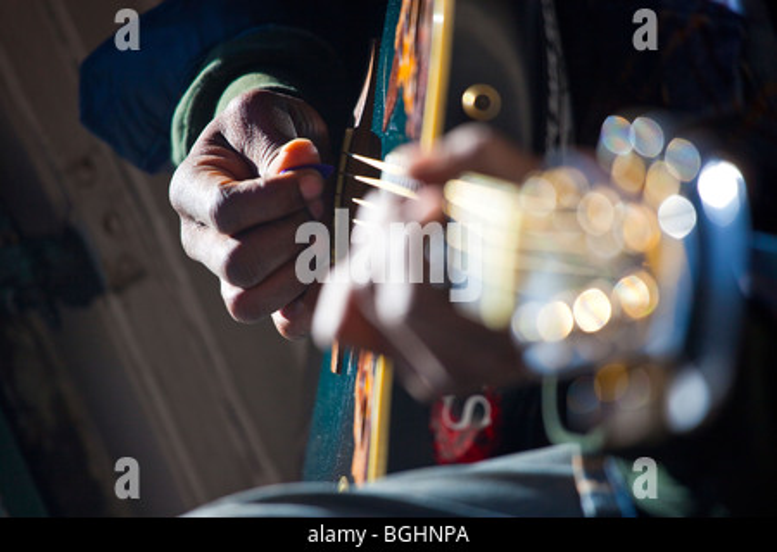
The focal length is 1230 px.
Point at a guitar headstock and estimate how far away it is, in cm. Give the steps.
Location: (612, 280)
Endpoints: (556, 166), (688, 428)
Size in pixels = sqrt((688 - 556)^2 + (428 - 166)^2) = 293 px
Actual size ≈ 9.2 cm
Depth = focal length * actual size / size in pixels = 1230 * 9.2 / 293 = 38.6 cm
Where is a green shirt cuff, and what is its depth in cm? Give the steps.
Location: (261, 71)
Endpoints: (176, 106), (337, 57)
Size in pixels = sqrt((337 - 176)^2 + (106 - 57)^2) = 168 px
Actual size ≈ 8.8 cm
Depth = focal length * actual size / size in pixels = 1230 * 8.8 / 168 = 64.4 cm
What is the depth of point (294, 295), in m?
0.560
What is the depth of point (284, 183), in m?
0.518
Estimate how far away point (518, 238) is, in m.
0.389
